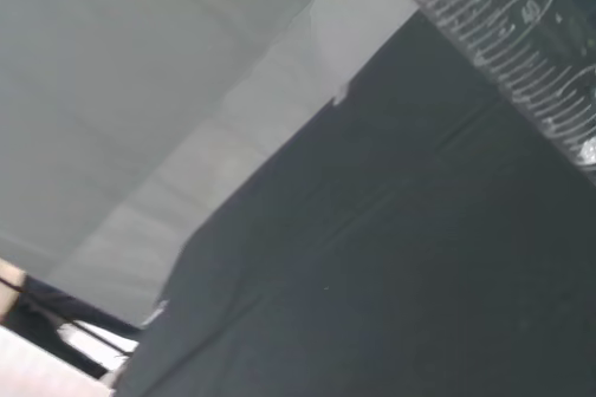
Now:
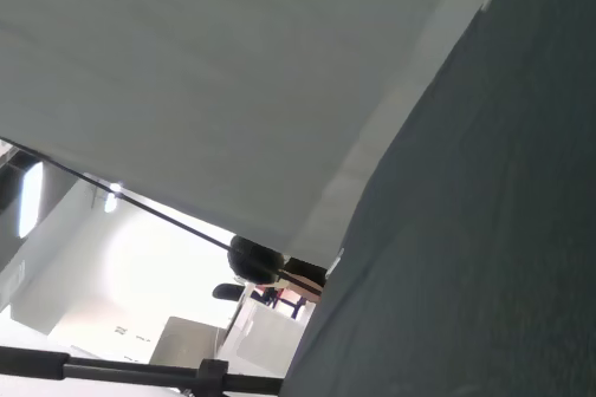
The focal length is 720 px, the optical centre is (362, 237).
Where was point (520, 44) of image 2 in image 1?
[399, 162]
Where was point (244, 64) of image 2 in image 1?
[42, 78]
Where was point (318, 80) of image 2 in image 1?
[122, 110]
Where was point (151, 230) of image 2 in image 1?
out of view
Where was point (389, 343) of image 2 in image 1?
out of view
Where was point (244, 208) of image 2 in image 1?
[8, 227]
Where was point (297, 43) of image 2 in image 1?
[106, 69]
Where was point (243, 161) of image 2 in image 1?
[18, 177]
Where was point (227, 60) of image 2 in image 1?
[23, 71]
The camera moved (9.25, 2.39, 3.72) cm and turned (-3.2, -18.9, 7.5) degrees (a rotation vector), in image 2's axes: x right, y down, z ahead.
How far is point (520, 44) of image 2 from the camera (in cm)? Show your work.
Same point in image 1: (399, 162)
Lens distortion: small
With the camera's turn undone = (399, 162) rotated by (3.2, 18.9, -7.5) degrees = (637, 93)
Parallax in x = 637 − 520 = 117 px
Pixels from centre = 637 − 362 = 275 px
Depth = (focal length × move right − pixels from centre × move ahead) ÷ parallax = (720 × 9.25 − 275 × 3.72) ÷ 117 = (6660 − 1023) ÷ 117 = 5637 ÷ 117 = 48.2 cm
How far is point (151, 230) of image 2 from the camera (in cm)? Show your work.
Same point in image 1: out of view, so can't triangulate
Depth ≈ 817.4 cm
